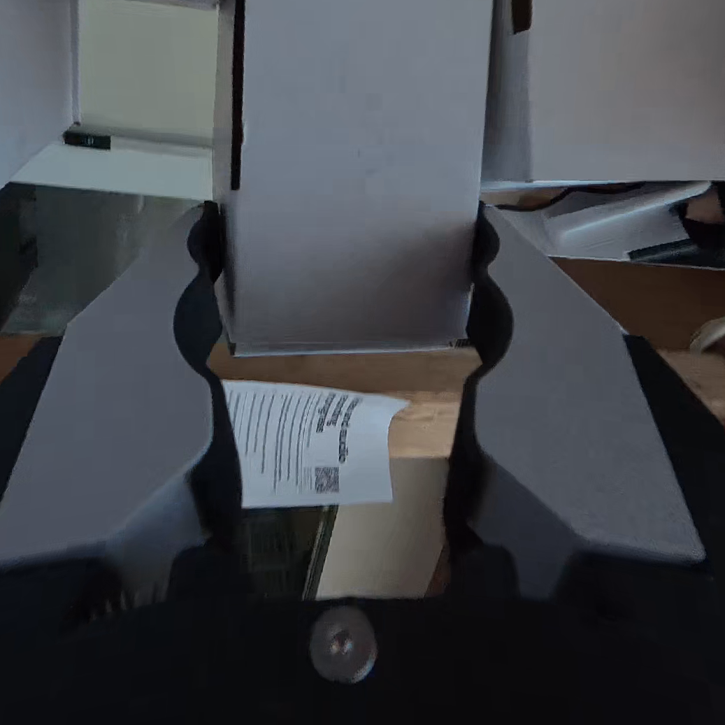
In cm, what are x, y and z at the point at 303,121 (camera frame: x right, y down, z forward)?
(-1.2, -4.7, 10.3)

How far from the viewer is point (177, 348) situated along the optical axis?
8.9 cm

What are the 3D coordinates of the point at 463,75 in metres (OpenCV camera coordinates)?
(0.021, -0.059, 0.107)

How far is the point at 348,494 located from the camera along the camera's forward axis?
112.9 centimetres

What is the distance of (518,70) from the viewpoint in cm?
10.9

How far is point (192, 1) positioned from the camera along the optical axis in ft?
0.315

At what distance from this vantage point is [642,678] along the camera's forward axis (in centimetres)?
5.5

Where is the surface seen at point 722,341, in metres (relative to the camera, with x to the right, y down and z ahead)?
(0.987, -0.075, 1.583)

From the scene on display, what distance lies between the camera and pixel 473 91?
109 millimetres

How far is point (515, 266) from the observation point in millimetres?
105

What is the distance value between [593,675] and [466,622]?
0.036 ft

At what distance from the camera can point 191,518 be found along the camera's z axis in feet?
0.245

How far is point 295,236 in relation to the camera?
0.364ft
